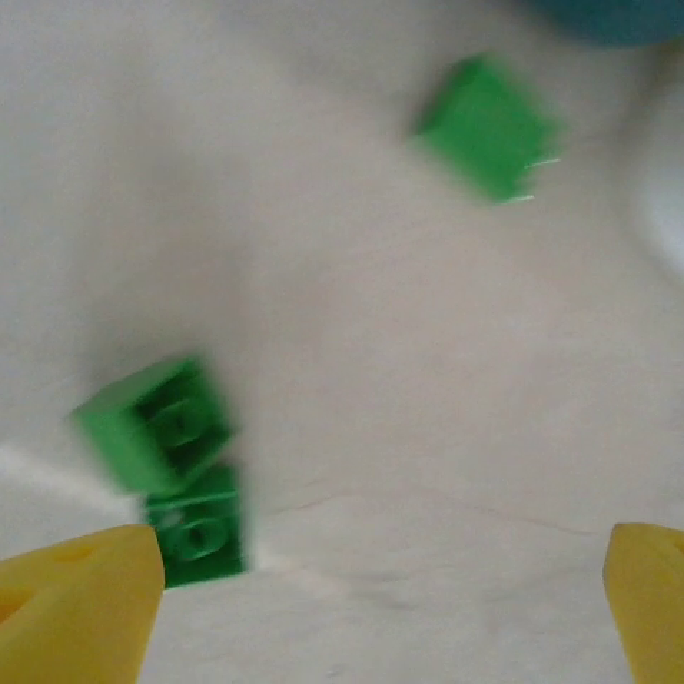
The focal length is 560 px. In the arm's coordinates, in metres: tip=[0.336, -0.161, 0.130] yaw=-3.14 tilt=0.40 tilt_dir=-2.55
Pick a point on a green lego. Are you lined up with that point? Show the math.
Green lego: pixel (155, 425)
Where the gripper would land: (271, 371)
Error right in the picture ≈ -0.039 m
Error up in the picture ≈ -0.007 m
Picture right, in the arm's axes = (cos(yaw), sin(yaw)) = (cos(-3.14), sin(-3.14)) = (-1.000, -0.002)
Picture up, in the arm's axes = (-sin(yaw), cos(yaw)) = (0.002, -1.000)
Move = error right × picture right + error up × picture up = -0.039 × (-1.000, -0.002) + (-0.007) × (0.002, -1.000) = (0.039, 0.007) m
New position = tip + move = (0.336, -0.161) + (0.039, 0.007) = (0.375, -0.154) m
Distance to move = √(0.039² + 0.007²) = 0.040 m
Lined up (within 0.02 m)? 0.040 ≥ 0.02, so no
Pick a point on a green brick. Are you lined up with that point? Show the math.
Green brick: pixel (196, 523)
Where the gripper would land: (271, 371)
Error right in the picture ≈ -0.030 m
Error up in the picture ≈ -0.042 m
Picture right, in the arm's axes = (cos(yaw), sin(yaw)) = (cos(-3.14), sin(-3.14)) = (-1.000, -0.002)
Picture up, in the arm's axes = (-sin(yaw), cos(yaw)) = (0.002, -1.000)
Move = error right × picture right + error up × picture up = -0.030 × (-1.000, -0.002) + (-0.042) × (0.002, -1.000) = (0.030, 0.042) m
New position = tip + move = (0.336, -0.161) + (0.030, 0.042) = (0.366, -0.119) m
Distance to move = √(0.030² + 0.042²) = 0.052 m
Lined up (within 0.02 m)? 0.052 ≥ 0.02, so no
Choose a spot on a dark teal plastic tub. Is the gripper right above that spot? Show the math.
Dark teal plastic tub: pixel (623, 22)
Where the gripper would land: (271, 371)
Error right in the picture ≈ 0.091 m
Error up in the picture ≈ 0.105 m
Picture right, in the arm's axes = (cos(yaw), sin(yaw)) = (cos(-3.14), sin(-3.14)) = (-1.000, -0.002)
Picture up, in the arm's axes = (-sin(yaw), cos(yaw)) = (0.002, -1.000)
Move = error right × picture right + error up × picture up = 0.091 × (-1.000, -0.002) + 0.105 × (0.002, -1.000) = (-0.091, -0.105) m
New position = tip + move = (0.336, -0.161) + (-0.091, -0.105) = (0.245, -0.266) m
Distance to move = √((-0.091)² + (-0.105)²) = 0.139 m
Lined up (within 0.02 m)? 0.139 ≥ 0.02, so no
